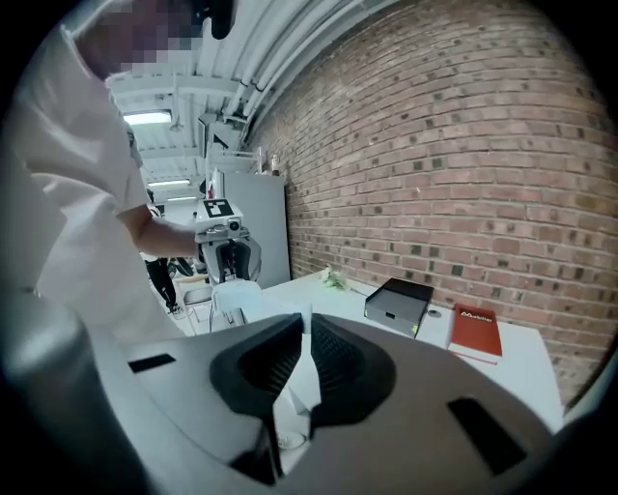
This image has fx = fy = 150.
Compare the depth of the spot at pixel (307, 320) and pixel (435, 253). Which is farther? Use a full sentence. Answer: Looking at the spot at pixel (307, 320) and pixel (435, 253), the one further back is pixel (435, 253).
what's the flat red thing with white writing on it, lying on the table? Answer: it looks like a red book.
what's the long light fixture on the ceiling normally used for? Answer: lighting up the room
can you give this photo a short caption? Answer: gripper's view of a white table by a brick wall
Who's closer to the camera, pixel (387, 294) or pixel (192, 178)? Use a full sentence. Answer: Checking pixel (387, 294) against pixel (192, 178), the one with less depth is pixel (387, 294).
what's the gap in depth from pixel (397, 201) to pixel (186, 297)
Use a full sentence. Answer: The extra depth of pixel (186, 297) over pixel (397, 201) is 654 mm.
